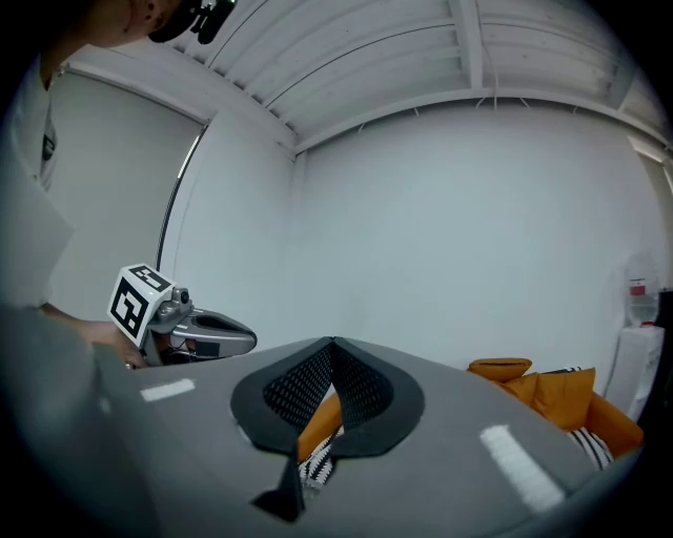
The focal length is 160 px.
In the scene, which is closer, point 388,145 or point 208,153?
point 208,153

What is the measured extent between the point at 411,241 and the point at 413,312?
0.487 meters

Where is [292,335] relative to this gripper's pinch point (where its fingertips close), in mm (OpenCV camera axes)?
(-424, 628, 1339)

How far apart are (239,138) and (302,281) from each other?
1.554 metres

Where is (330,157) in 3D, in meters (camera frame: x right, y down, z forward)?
(-0.071, -1.215, 1.568)

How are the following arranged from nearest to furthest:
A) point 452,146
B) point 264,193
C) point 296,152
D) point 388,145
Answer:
point 452,146 → point 388,145 → point 264,193 → point 296,152

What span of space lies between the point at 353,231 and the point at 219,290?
3.783ft

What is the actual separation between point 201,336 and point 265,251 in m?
1.354

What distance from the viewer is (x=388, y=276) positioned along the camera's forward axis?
1.090 m

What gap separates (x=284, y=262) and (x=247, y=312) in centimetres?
59.8

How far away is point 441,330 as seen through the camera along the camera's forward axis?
853 mm

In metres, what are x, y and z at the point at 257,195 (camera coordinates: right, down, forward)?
(-0.753, -0.660, 1.335)

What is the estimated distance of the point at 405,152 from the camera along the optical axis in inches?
44.46

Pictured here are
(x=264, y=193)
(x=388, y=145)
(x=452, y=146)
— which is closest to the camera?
(x=452, y=146)

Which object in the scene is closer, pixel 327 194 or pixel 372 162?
pixel 372 162

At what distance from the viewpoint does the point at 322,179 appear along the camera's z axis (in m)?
1.571

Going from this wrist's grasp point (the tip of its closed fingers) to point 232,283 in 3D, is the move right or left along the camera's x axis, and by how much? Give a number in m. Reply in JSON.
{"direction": "left", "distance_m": 0.814}

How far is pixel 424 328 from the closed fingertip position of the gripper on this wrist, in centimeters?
104.6

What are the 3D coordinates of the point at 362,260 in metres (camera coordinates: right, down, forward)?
(0.194, -0.045, 1.212)

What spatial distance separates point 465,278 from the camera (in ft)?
2.706

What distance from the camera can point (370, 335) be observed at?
108.3 cm

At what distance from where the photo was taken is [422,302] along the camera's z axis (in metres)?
0.946

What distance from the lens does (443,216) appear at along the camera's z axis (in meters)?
0.941

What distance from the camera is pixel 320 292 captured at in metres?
1.362

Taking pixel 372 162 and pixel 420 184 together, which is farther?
pixel 372 162

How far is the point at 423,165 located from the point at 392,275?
91.2 centimetres

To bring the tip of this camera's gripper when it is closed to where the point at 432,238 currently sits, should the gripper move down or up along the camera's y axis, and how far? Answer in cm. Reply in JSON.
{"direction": "up", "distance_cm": 24.1}
